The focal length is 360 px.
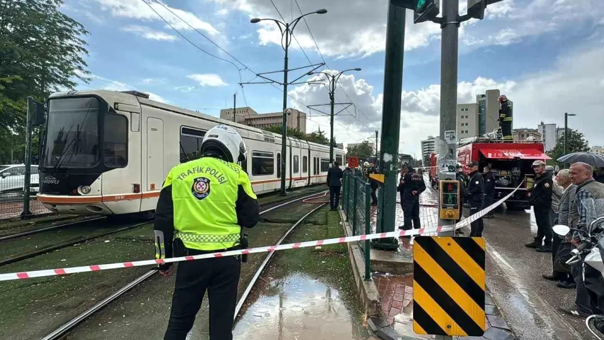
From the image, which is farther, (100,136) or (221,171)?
(100,136)

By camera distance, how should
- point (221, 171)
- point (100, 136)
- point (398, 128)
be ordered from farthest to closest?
point (100, 136) → point (398, 128) → point (221, 171)

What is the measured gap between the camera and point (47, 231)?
817 cm

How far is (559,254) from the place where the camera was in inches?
184

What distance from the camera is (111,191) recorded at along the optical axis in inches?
303

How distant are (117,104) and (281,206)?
6.82 m

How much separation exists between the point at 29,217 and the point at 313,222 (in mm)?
7748

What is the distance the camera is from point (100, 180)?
7509 mm

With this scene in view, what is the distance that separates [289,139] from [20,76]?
13.6m

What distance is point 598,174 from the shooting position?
613 cm

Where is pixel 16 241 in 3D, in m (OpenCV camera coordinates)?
(-5.59, 1.40, 7.18)

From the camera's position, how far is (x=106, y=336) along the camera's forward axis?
349 centimetres

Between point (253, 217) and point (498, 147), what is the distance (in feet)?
38.3

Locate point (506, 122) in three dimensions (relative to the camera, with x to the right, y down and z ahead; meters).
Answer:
(7.28, -1.70, 12.86)

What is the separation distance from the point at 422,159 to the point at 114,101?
140 feet

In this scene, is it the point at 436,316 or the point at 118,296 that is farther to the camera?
the point at 118,296

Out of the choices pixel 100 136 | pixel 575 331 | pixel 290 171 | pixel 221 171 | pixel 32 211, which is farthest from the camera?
pixel 290 171

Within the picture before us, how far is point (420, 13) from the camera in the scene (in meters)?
3.36

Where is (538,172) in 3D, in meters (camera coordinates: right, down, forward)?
(4.55, 0.05, 6.96)

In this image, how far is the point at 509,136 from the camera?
12899 mm

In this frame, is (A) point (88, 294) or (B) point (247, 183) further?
(A) point (88, 294)

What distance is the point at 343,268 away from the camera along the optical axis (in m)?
5.66

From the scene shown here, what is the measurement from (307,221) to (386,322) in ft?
21.1
